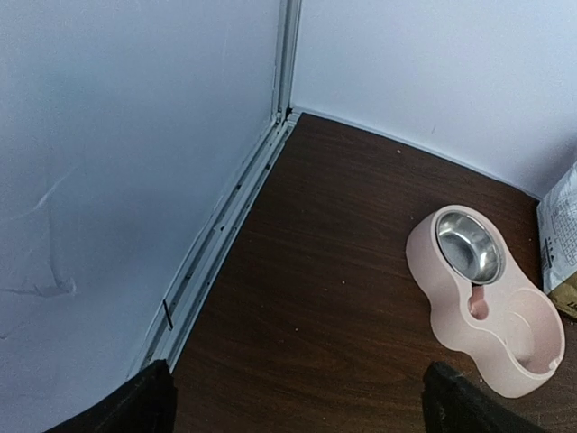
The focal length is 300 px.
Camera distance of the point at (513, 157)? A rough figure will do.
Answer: approximately 52 centimeters
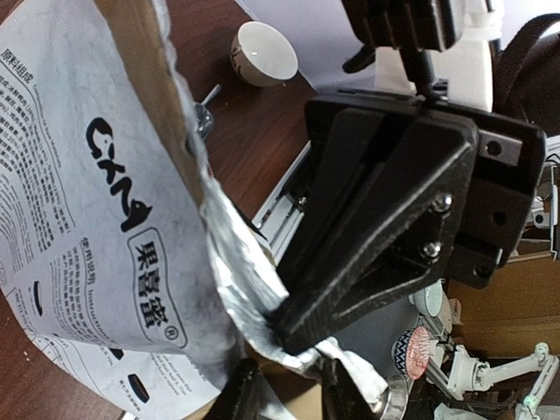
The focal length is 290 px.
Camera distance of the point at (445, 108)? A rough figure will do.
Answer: approximately 10 centimeters
